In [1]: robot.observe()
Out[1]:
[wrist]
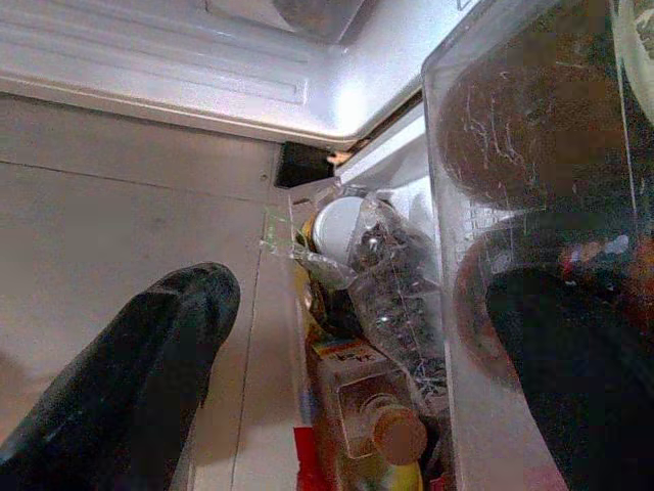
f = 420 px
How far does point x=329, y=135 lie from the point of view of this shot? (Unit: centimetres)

56 cm

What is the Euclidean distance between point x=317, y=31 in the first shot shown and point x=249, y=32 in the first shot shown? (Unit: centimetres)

9 cm

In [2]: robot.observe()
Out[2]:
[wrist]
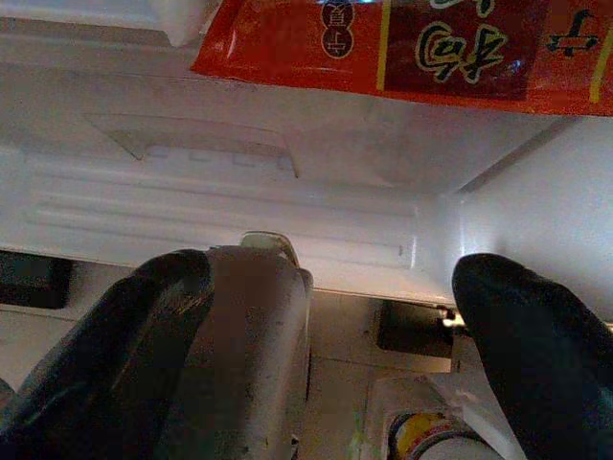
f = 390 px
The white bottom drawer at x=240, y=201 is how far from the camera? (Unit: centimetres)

42 cm

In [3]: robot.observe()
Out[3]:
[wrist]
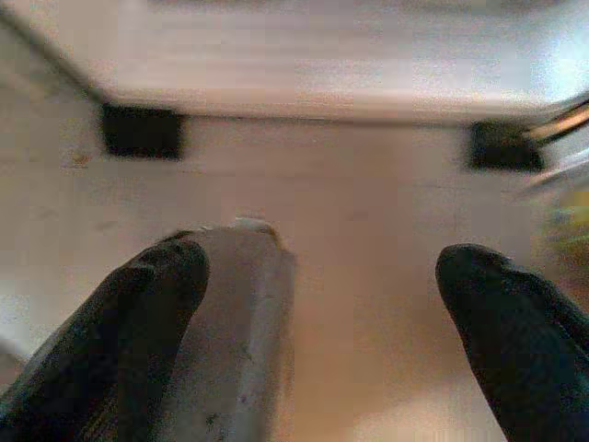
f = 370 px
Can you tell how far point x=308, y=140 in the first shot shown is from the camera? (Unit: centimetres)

57 cm

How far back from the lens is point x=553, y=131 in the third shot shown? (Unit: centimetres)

49 cm

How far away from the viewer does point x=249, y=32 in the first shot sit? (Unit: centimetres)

52 cm

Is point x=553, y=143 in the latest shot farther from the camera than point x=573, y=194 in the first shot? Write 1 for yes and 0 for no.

1

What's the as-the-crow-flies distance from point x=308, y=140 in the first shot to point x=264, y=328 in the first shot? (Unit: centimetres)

29 cm

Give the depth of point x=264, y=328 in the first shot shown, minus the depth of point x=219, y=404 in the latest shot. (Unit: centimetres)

54 cm

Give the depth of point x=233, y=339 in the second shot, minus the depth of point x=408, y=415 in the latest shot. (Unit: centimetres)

-39 cm

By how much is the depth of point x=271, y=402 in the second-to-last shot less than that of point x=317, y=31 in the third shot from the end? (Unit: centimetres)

43 cm

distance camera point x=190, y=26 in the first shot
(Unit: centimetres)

50 cm

